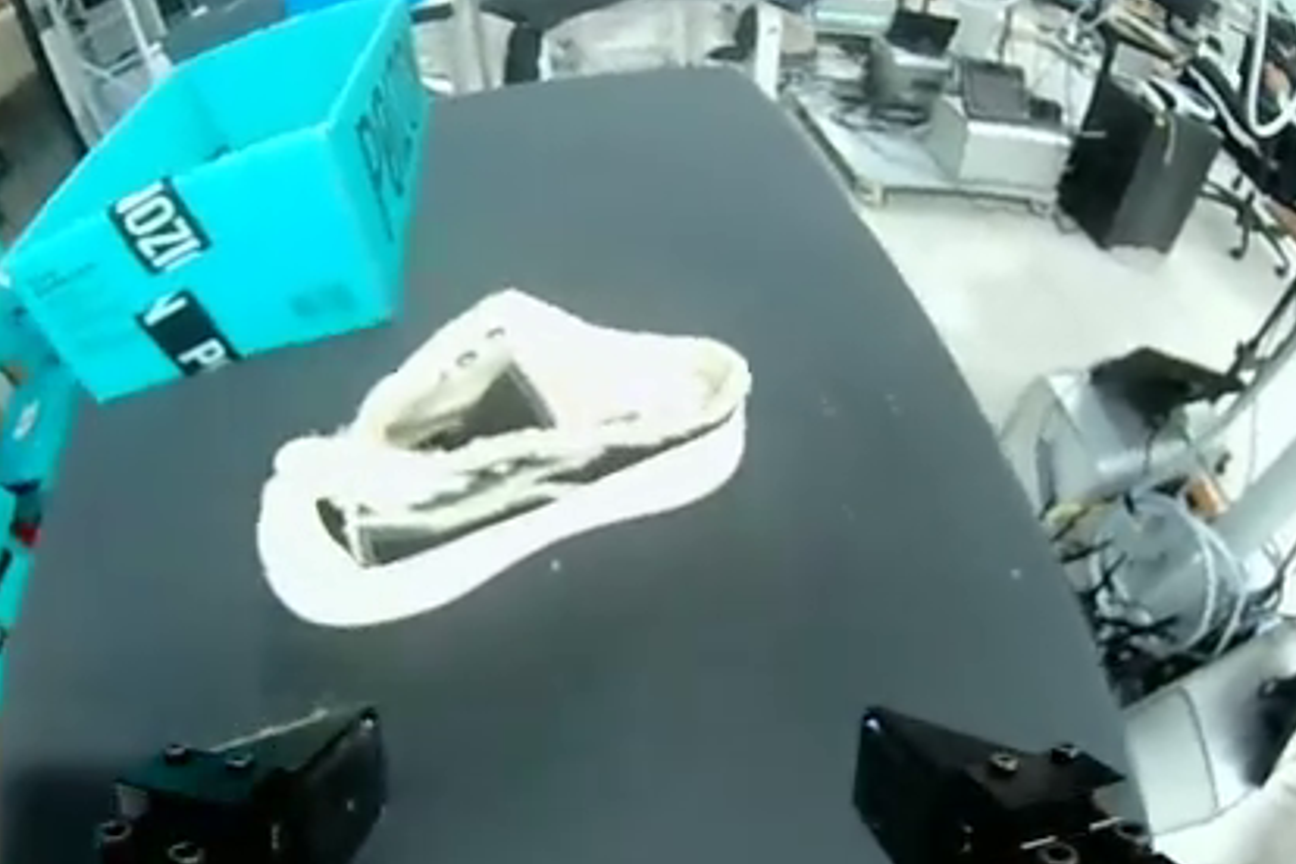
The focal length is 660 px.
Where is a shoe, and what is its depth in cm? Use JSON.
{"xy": [427, 486], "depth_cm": 27.0}
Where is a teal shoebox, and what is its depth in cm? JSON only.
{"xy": [233, 223], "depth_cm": 33.9}
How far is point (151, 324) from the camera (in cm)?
38.0
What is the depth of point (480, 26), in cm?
111.4
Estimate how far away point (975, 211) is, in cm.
171.3
